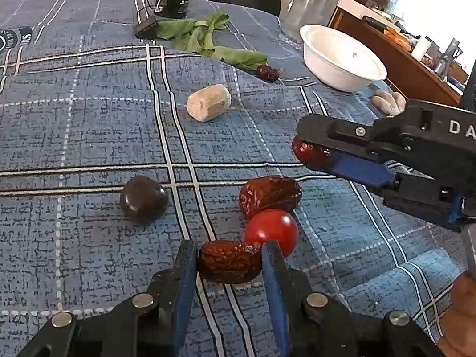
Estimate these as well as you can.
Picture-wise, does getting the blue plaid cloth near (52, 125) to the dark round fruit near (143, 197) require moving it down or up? Down.
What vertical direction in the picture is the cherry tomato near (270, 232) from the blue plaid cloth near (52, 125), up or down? Down.
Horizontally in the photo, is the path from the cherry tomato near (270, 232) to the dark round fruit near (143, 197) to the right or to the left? Left.
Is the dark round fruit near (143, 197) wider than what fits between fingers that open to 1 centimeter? Yes.
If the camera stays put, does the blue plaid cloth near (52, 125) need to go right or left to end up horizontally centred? Right.
